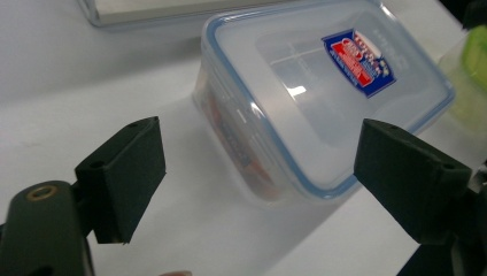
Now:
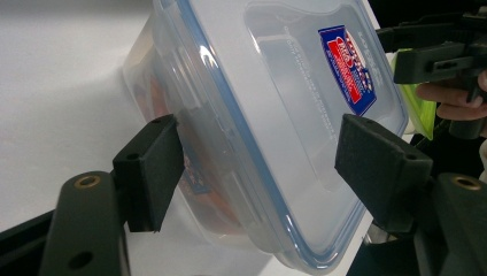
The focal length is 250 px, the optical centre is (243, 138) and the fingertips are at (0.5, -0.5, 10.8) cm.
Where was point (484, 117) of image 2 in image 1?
out of view
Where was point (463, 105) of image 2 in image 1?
out of view
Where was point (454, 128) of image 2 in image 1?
out of view
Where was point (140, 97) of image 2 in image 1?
[205, 108]
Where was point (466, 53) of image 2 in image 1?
out of view
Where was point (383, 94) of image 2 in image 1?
[408, 77]
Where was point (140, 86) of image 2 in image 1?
[203, 101]
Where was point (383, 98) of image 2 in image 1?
[408, 80]
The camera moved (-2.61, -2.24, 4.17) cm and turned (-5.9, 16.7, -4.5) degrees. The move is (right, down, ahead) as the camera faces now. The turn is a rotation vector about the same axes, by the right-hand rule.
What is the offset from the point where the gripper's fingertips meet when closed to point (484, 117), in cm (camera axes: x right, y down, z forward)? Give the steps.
In image 1: out of view, so can't triangulate
Estimated depth: about 22.3 cm
Right of the camera = (x - centre x) * depth / focal length = (484 - 243) * 22.3 / 250 = 21.5 cm
Down from the camera = (y - centre y) * depth / focal length = (117 - 138) * 22.3 / 250 = -1.9 cm
From the fingertips = (right, down, depth) - fingertips = (21.5, -1.9, 22.3) - (0.5, -0.5, 10.8) = (21.0, -1.4, 11.5) cm
Would closing now pinch that exact spot? no
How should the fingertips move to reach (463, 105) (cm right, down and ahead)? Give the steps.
In image 1: out of view, so can't triangulate
Estimated depth: about 21.4 cm
Right of the camera: about 19.0 cm
Down from the camera: about -2.9 cm
From the fingertips = (right, down, depth) - fingertips = (19.0, -2.9, 21.4) - (0.5, -0.5, 10.8) = (18.5, -2.4, 10.6) cm
Would closing now pinch that exact spot? no
